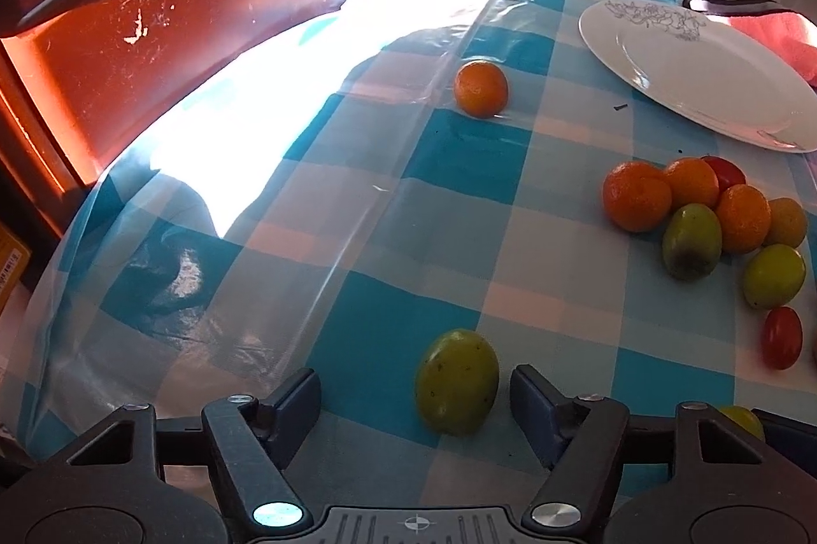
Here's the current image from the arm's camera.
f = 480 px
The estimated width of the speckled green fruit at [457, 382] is 0.027 m.
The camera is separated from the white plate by 0.283 m.
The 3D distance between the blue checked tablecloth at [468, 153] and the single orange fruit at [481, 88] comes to 0.037 m.
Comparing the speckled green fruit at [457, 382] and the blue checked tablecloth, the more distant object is the blue checked tablecloth.
